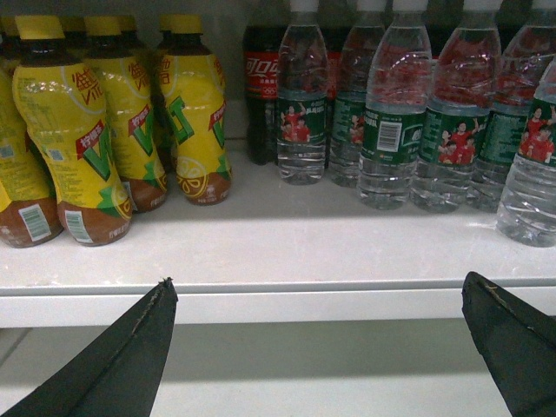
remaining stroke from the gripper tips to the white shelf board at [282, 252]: 0.209 metres
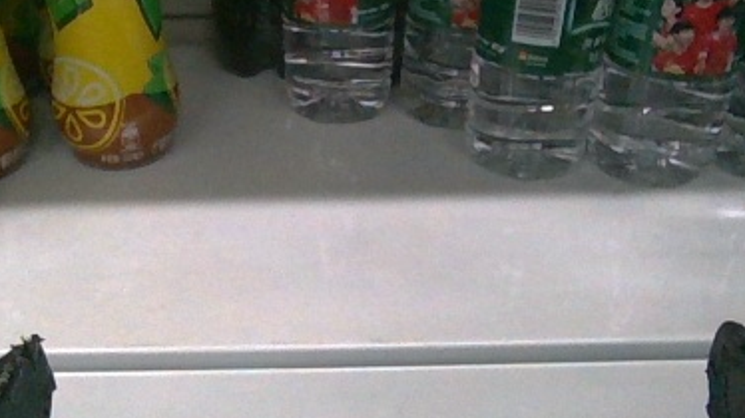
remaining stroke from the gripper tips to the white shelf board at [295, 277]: 0.208 metres
